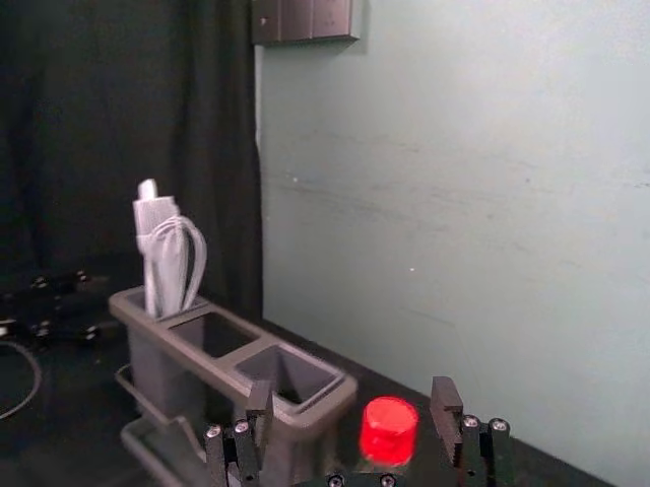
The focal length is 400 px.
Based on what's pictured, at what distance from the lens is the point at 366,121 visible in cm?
79.4

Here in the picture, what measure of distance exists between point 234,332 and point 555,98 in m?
0.576

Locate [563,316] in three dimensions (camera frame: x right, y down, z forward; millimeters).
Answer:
(392, 118, 651)

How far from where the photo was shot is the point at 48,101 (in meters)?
0.729

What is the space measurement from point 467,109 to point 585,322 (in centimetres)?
39.7

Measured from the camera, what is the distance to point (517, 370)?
0.718 metres

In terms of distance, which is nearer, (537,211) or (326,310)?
(537,211)

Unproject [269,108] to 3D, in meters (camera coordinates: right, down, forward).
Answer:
(-0.129, -0.322, 0.940)

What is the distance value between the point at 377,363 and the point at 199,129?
66.7 cm

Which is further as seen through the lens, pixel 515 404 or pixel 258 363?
pixel 515 404

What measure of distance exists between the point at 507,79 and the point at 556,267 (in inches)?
12.22

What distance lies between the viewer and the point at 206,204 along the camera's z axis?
0.966 meters

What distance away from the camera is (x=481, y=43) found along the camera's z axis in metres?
0.639

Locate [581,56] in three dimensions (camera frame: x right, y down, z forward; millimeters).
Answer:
(366, -269, 565)

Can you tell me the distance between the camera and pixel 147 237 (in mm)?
337

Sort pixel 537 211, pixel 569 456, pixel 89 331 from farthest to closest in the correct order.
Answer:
pixel 569 456 → pixel 537 211 → pixel 89 331

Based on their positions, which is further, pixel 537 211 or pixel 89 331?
pixel 537 211

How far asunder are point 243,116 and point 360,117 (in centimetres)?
29.3

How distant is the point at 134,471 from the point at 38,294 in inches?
8.38

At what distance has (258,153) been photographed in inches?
38.23

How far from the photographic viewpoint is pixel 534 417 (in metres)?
0.715

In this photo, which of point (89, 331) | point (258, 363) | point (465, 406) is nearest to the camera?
point (258, 363)

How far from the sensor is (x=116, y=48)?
0.765 metres
